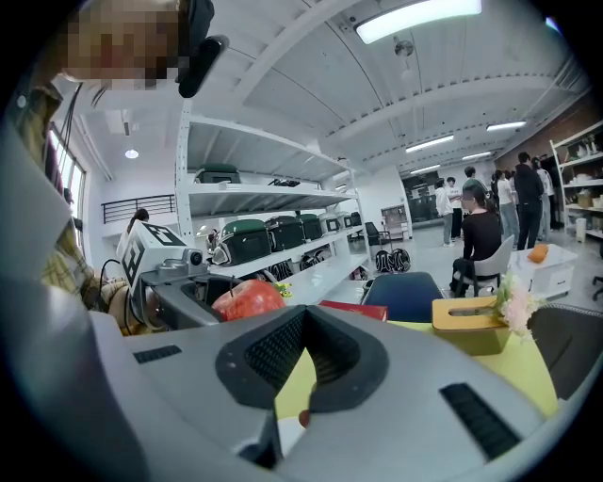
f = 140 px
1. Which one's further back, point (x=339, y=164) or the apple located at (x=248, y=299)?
point (x=339, y=164)
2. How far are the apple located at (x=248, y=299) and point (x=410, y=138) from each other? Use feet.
15.4 feet
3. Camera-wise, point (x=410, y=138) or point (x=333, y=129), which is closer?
point (x=333, y=129)
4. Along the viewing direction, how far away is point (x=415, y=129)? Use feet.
7.1 feet
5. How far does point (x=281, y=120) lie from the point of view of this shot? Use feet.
5.7 feet
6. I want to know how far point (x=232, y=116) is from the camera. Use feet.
4.4 feet
